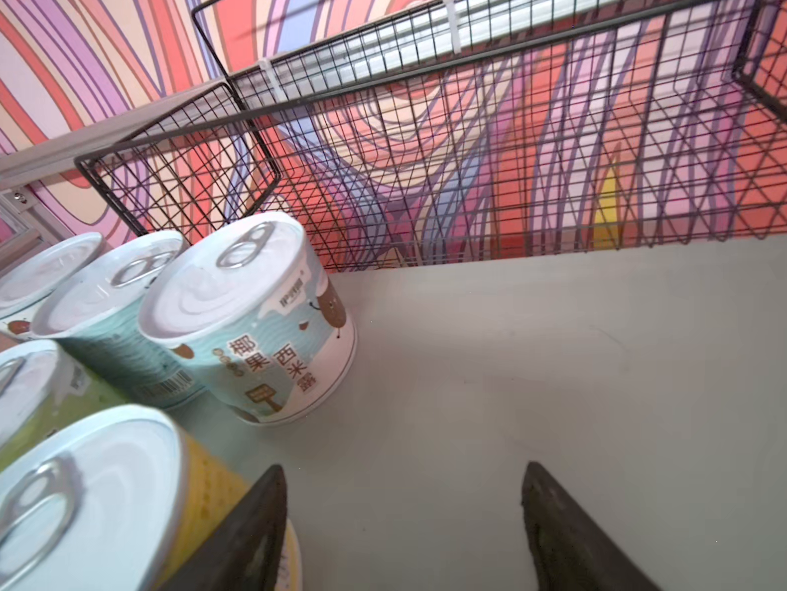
gripper cam: up or down to line up with the blue-labelled can near column 243, row 309?
=> up
Horizontal alignment with the blue-labelled can near column 243, row 309 requires moving which way, left or right?
=> left
With 2 centimeters more along my pointing direction, would I still be short of the blue-labelled can near column 243, row 309? Return a boolean.
=> true
